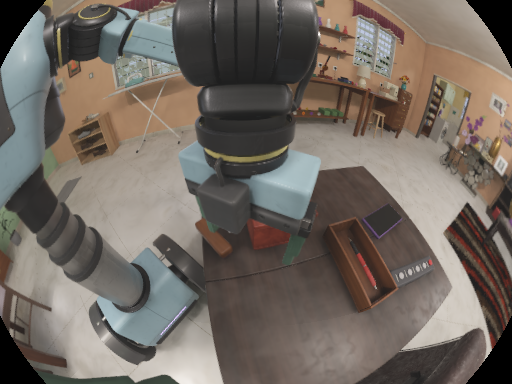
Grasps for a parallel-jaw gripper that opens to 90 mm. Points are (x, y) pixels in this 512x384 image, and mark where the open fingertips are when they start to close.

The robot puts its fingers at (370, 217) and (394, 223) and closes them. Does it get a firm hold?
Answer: No

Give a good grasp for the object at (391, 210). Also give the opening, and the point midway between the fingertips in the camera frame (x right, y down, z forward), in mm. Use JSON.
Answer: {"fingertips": [[373, 209], [393, 231]], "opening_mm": 90, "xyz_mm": [353, 79, 380]}

